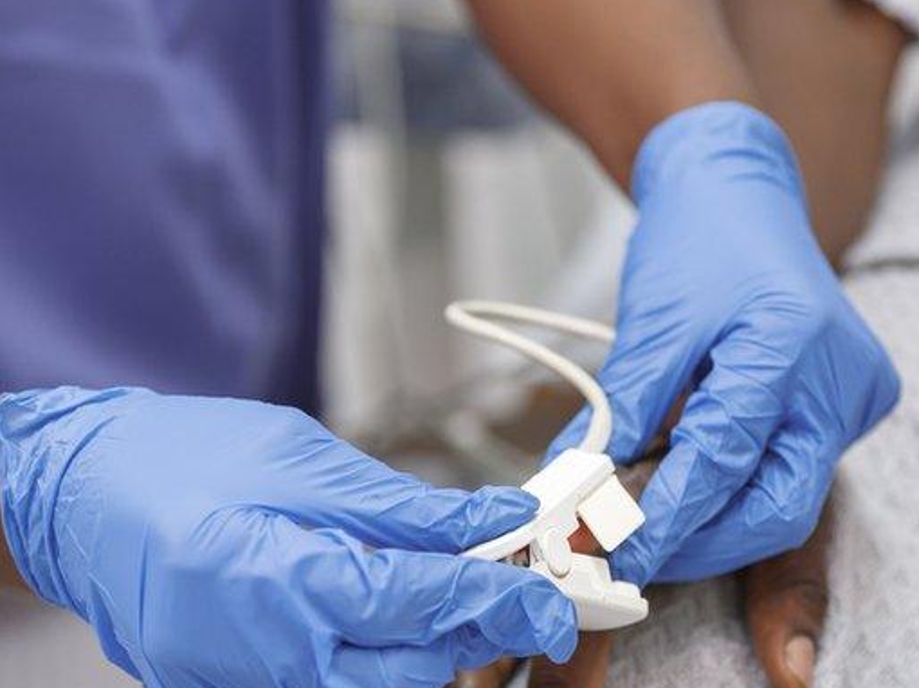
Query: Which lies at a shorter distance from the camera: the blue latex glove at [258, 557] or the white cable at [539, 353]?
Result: the blue latex glove
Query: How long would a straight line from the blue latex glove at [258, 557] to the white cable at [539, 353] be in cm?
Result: 14.2 centimeters
